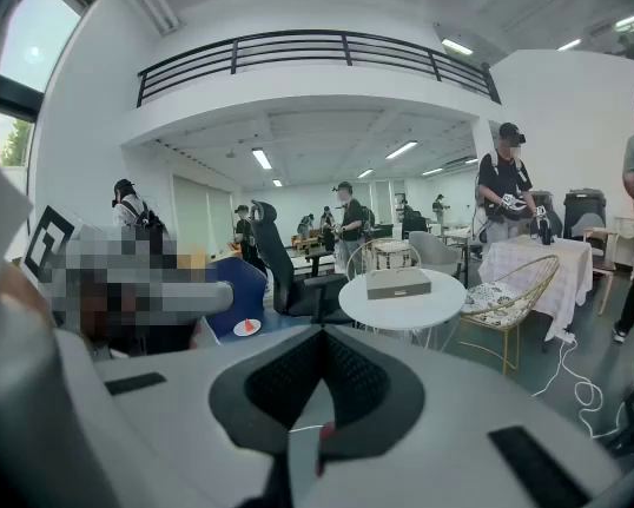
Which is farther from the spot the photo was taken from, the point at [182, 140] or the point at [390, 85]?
the point at [182, 140]

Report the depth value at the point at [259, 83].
1.45 metres

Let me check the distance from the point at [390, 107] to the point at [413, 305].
2.91 metres

